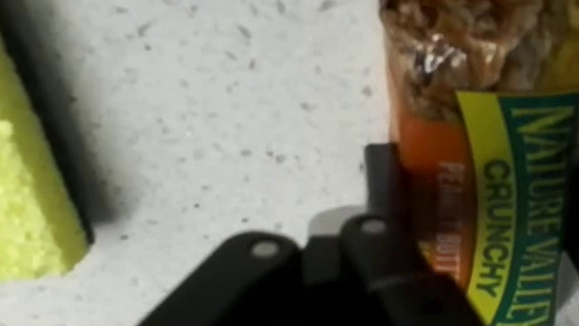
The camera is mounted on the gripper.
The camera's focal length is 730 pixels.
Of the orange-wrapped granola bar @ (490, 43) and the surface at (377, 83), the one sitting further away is the surface at (377, 83).
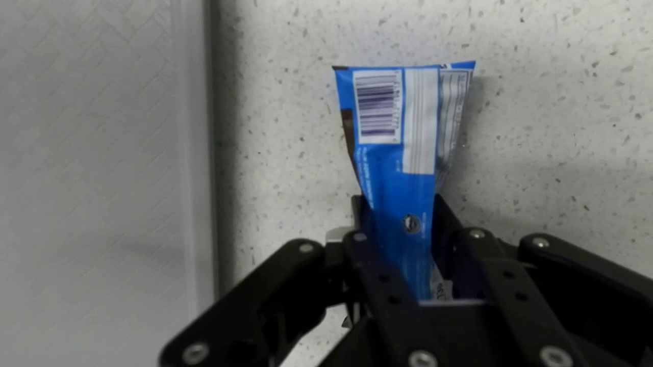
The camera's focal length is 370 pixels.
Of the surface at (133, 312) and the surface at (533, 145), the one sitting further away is the surface at (133, 312).
